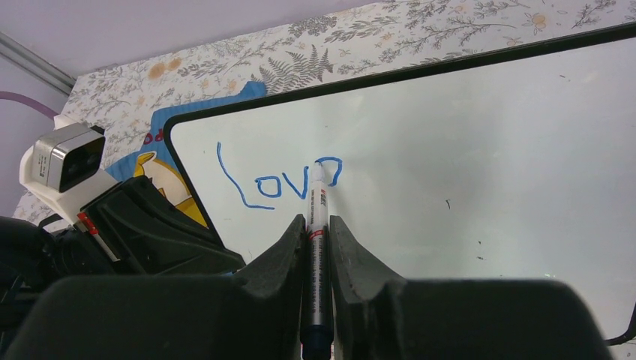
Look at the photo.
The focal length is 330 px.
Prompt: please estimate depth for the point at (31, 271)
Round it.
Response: 26 cm

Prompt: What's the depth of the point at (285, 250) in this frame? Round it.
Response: 10 cm

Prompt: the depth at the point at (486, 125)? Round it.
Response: 17 cm

